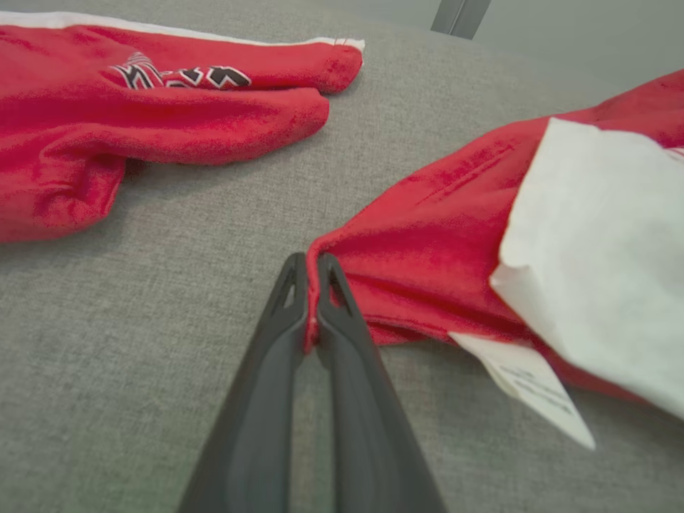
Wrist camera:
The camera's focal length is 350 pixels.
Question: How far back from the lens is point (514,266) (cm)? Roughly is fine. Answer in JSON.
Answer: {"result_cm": 10}

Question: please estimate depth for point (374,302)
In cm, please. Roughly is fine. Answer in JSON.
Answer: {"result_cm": 11}

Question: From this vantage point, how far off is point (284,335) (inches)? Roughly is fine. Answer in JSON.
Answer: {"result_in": 3}

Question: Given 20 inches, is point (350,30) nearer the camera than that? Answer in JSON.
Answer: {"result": true}

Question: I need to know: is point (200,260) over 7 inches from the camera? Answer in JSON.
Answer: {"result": false}

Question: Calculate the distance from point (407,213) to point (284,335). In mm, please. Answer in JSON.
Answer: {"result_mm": 65}

